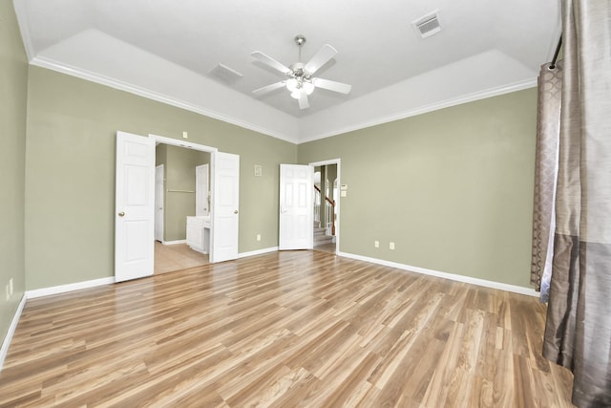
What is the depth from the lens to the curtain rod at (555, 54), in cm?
227.7
